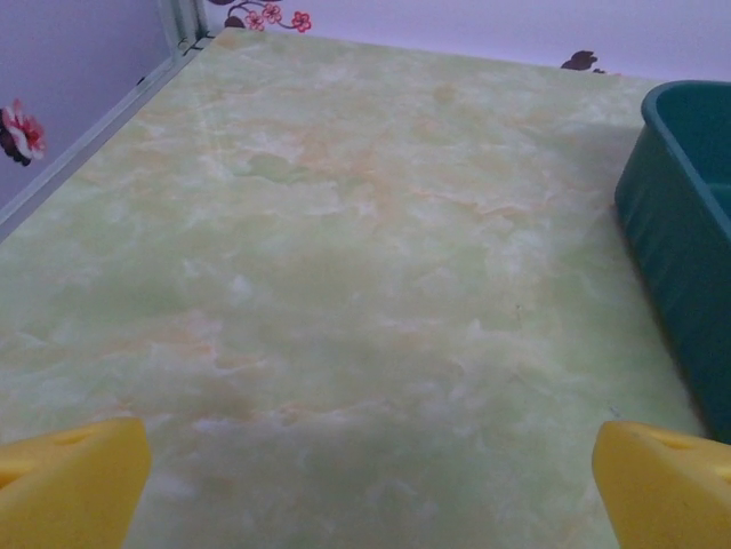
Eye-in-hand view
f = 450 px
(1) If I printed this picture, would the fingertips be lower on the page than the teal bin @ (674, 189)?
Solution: yes
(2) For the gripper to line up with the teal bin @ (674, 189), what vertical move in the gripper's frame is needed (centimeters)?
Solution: up by 0.8
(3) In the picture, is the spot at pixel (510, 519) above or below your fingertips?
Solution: below
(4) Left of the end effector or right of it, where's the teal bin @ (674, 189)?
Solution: right
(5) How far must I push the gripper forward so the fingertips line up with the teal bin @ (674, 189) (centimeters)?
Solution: 12.7
